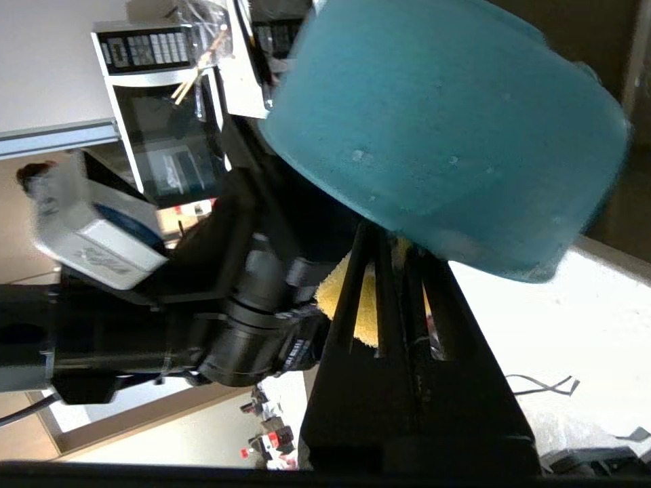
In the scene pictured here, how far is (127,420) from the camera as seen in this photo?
148.68 inches

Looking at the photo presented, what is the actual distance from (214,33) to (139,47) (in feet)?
0.68

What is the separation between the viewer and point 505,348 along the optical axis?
1.210 feet

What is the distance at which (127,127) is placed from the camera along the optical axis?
4.050 ft

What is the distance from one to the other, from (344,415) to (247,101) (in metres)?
0.99

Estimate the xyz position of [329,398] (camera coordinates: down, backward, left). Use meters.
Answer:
(0.027, -0.076, -0.001)

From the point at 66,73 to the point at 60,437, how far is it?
3.39 m

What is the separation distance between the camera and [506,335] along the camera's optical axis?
36.4 centimetres

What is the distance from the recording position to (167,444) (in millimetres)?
3708

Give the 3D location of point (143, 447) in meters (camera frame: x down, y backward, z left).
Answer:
(1.676, -3.652, 1.492)

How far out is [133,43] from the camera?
1.09 metres

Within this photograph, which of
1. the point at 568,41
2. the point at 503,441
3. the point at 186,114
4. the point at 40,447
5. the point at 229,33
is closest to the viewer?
the point at 503,441

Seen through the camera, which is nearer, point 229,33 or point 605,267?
point 605,267

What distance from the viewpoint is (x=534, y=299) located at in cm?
32.0

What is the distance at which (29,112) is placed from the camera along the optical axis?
4.802 feet

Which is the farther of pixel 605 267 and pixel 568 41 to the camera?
pixel 568 41

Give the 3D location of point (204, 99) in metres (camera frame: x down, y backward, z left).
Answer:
(-0.378, -1.165, 0.316)

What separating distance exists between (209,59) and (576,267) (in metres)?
1.03

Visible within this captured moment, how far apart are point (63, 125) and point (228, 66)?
2.629ft

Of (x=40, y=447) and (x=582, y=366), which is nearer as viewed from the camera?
(x=582, y=366)

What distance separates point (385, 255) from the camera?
10.5 cm

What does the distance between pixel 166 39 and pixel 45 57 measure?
568 millimetres

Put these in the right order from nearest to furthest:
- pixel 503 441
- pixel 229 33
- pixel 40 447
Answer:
pixel 503 441, pixel 229 33, pixel 40 447
